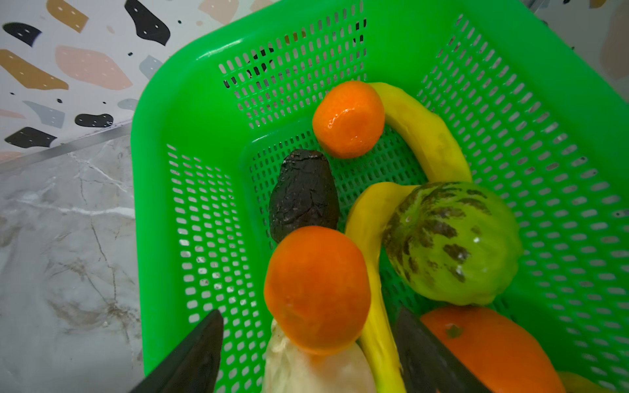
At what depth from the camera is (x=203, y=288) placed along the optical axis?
0.142 metres

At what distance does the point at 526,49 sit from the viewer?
129mm

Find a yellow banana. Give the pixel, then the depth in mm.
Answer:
(426, 136), 186 mm

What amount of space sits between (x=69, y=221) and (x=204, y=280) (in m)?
0.248

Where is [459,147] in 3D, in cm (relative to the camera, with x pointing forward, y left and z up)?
(17.8, -12.2, 3.6)

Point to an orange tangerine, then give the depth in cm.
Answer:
(316,289), 11.0 cm

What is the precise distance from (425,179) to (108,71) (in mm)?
363

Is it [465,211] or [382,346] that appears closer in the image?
[465,211]

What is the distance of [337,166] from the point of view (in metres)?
0.221

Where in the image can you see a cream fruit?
(316, 371)

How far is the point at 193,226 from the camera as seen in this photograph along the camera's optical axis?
15.5cm

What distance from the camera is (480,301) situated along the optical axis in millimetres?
124

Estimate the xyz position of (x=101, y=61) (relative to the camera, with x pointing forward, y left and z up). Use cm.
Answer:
(24.2, 23.0, 13.8)

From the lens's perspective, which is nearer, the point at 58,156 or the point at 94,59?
the point at 94,59

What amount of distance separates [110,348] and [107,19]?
0.969 feet

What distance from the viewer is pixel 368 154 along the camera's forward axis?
21.9 cm

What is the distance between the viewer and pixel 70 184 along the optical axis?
279mm

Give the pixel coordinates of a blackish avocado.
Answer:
(303,194)

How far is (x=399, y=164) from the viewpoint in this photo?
21.2cm

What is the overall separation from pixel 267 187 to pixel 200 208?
0.075 meters

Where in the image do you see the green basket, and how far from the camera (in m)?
[176, 136], 0.172 m

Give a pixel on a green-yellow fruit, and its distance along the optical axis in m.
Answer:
[453, 245], 0.116 m

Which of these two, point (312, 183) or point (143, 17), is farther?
point (143, 17)
